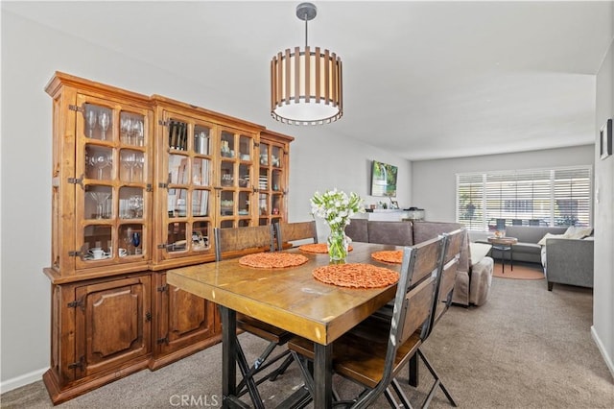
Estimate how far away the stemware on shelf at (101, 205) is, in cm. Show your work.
Endpoints: (99, 191), (99, 219)
Real size ~ 19.1 cm
Size in pixels = 219 - 191 = 28 px
Focal length ~ 290 px
Distance = focal length * real size / size in pixels = 290 * 19.1 / 28 = 197.8 cm
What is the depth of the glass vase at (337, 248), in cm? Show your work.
Endpoints: (336, 228), (340, 263)
Real size ~ 22.4 cm
Size in pixels = sqrt((340 - 336)**2 + (263 - 228)**2) = 35 px
Distance = focal length * real size / size in pixels = 290 * 22.4 / 35 = 185.6 cm
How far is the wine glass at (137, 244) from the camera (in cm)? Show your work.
Endpoints: (136, 230), (137, 254)
Real size ~ 17.7 cm
Size in pixels = sqrt((137 - 136)**2 + (254 - 230)**2) = 24 px
Distance = focal length * real size / size in pixels = 290 * 17.7 / 24 = 213.9 cm
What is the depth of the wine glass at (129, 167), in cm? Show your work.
Endpoints: (129, 153), (129, 181)
Real size ~ 21.2 cm
Size in pixels = 181 - 153 = 28 px
Distance = focal length * real size / size in pixels = 290 * 21.2 / 28 = 219.6 cm
